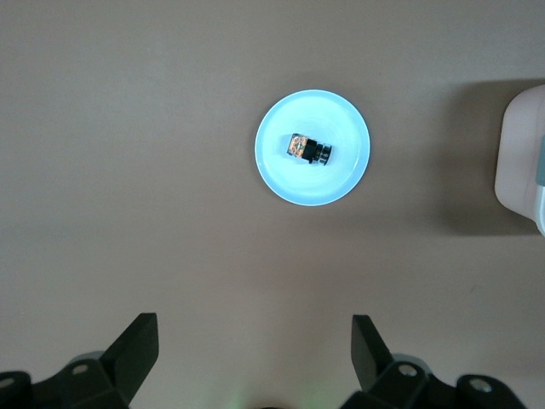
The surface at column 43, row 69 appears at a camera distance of 0.532 meters.
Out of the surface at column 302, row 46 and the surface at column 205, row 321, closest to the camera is the surface at column 302, row 46.
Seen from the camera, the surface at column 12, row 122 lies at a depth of 0.554 meters.
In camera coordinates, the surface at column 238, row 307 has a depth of 0.624 meters.
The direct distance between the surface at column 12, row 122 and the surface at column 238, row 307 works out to 0.507 meters.
